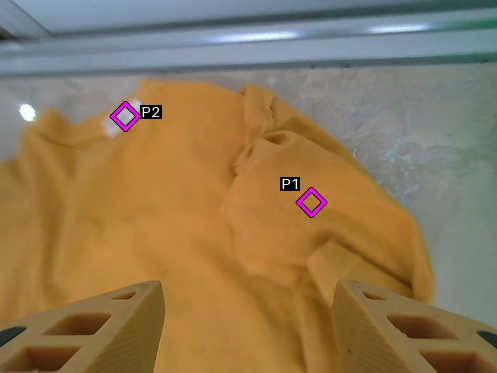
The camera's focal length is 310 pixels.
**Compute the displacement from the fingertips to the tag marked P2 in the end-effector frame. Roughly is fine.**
left 12 cm, up 0 cm and forward 21 cm

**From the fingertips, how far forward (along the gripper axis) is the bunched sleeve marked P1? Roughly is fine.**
9 cm

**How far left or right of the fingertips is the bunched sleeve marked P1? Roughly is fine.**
right 4 cm

